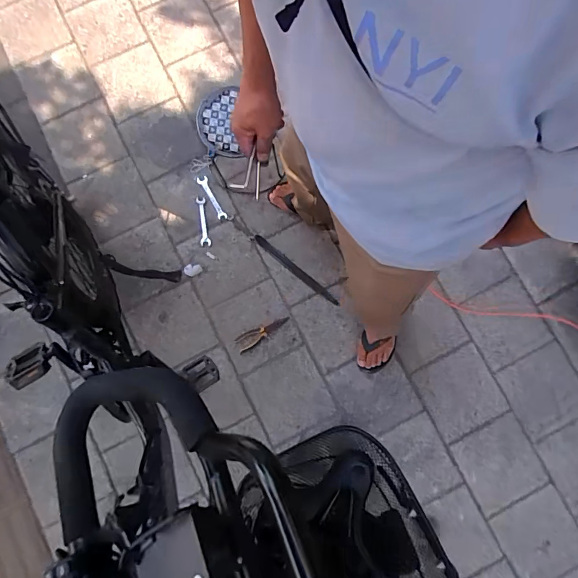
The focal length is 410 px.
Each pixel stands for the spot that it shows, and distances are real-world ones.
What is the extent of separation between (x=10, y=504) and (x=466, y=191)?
1633mm

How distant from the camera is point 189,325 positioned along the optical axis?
139.2 centimetres

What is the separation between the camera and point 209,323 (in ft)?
4.573

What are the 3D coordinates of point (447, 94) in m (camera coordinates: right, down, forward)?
(0.082, -0.101, 0.207)

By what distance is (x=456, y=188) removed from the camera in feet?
1.264

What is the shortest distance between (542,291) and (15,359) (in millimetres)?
1527

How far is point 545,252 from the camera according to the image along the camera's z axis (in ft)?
4.445

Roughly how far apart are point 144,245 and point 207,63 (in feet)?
2.290

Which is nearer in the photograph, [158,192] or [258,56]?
[258,56]

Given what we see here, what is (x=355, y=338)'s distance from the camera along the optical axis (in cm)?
137.3

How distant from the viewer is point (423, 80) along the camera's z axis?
0.209 m

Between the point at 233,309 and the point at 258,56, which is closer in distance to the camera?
the point at 258,56

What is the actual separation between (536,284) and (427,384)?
50.2 centimetres

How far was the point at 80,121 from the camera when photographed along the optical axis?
145.5 centimetres

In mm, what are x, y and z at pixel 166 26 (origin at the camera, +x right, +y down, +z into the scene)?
(-451, -965, 1471)

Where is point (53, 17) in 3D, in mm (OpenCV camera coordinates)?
(-872, -1007, 1492)

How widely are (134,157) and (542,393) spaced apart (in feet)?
5.260

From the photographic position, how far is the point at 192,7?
1.489 m

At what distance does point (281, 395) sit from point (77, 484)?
91.2cm

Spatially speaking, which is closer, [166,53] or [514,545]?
[514,545]

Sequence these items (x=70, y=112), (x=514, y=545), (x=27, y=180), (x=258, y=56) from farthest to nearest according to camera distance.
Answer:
(x=70, y=112) → (x=514, y=545) → (x=27, y=180) → (x=258, y=56)

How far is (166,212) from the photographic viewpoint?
4.652ft

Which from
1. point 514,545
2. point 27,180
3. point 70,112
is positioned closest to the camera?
point 27,180
